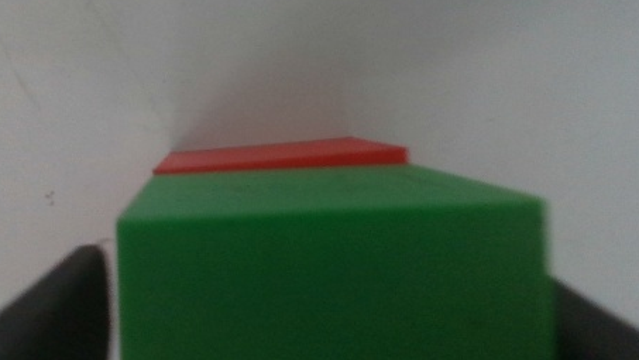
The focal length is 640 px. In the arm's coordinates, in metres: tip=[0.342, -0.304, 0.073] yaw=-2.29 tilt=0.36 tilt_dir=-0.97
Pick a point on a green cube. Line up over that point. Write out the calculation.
Green cube: at (335, 278)
Spot straight below the gripper: (290, 279)
Error right in the picture ≈ 0.000 m
Error up in the picture ≈ 0.013 m
Picture right, in the arm's axes = (cos(yaw), sin(yaw)) = (cos(-2.29), sin(-2.29)) = (-0.659, -0.752)
Picture up, in the arm's axes = (-sin(yaw), cos(yaw)) = (0.752, -0.659)
Move = error right · picture right + error up · picture up = 0.000 · (-0.659, -0.752) + 0.013 · (0.752, -0.659) = (0.010, -0.009) m
New position = tip + move = (0.342, -0.304) + (0.010, -0.009) = (0.352, -0.313) m
Length of the move = √(0.010² + (-0.009)²) = 0.013 m
Lined up already (within 0.02 m)? 0.013 < 0.02, so yes
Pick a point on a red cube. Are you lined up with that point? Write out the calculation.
Red cube: at (285, 157)
Spot straight below the gripper: (290, 279)
Error right in the picture ≈ 0.005 m
Error up in the picture ≈ 0.020 m
Picture right, in the arm's axes = (cos(yaw), sin(yaw)) = (cos(-2.29), sin(-2.29)) = (-0.659, -0.752)
Picture up, in the arm's axes = (-sin(yaw), cos(yaw)) = (0.752, -0.659)
Move = error right · picture right + error up · picture up = 0.005 · (-0.659, -0.752) + 0.020 · (0.752, -0.659) = (0.012, -0.017) m
New position = tip + move = (0.342, -0.304) + (0.012, -0.017) = (0.354, -0.321) m
Length of the move = √(0.012² + (-0.017)²) = 0.021 m
Lined up (within 0.02 m)? 0.021 ≥ 0.02, so no
